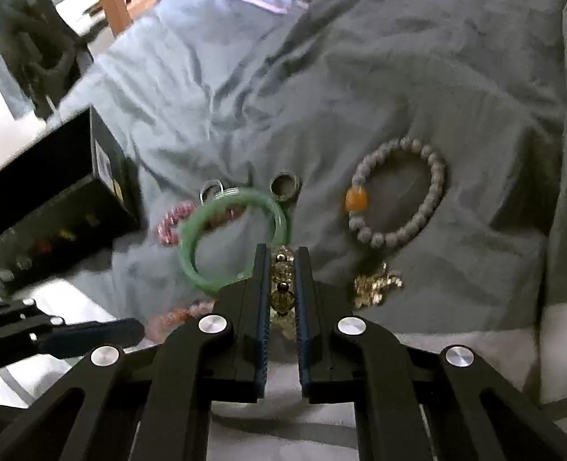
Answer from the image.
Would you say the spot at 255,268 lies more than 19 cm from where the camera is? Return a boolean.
false

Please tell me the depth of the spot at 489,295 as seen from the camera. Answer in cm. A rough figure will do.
12 cm

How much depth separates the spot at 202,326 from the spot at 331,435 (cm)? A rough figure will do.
5 cm

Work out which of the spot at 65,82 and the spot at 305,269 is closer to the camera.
the spot at 305,269

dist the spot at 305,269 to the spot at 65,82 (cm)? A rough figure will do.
154 cm

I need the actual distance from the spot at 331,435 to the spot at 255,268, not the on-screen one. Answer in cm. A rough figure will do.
8 cm

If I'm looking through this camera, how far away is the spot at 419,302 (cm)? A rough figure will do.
14 cm

